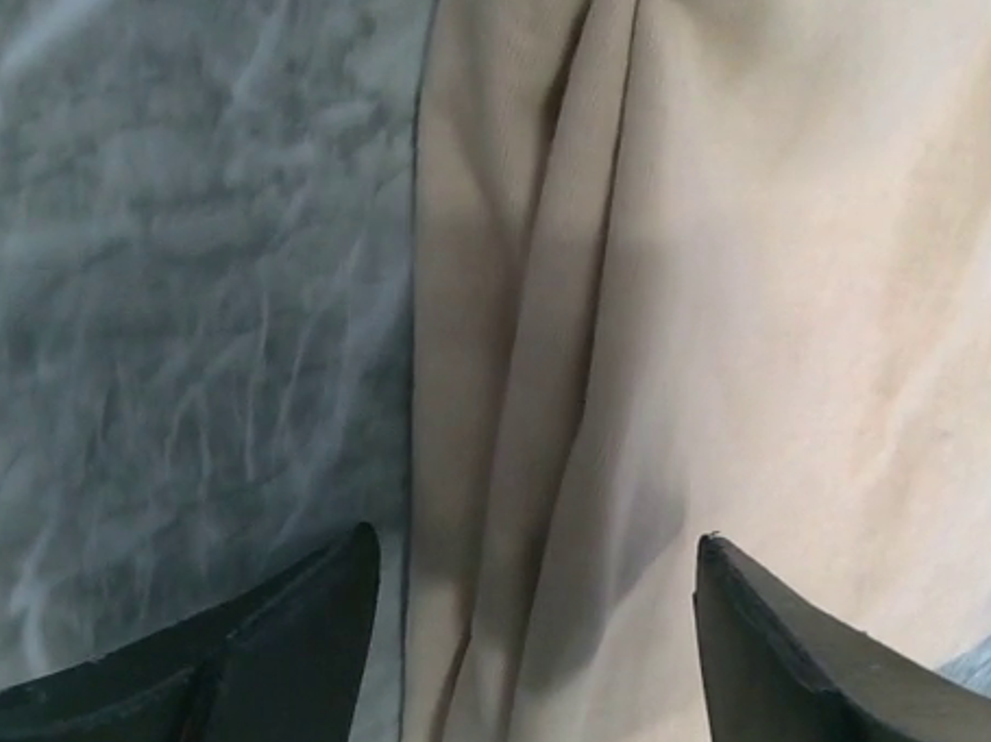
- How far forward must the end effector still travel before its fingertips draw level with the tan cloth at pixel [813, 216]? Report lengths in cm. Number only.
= 4.7
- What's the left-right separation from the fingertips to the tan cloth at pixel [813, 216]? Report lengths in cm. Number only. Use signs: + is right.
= 4.9
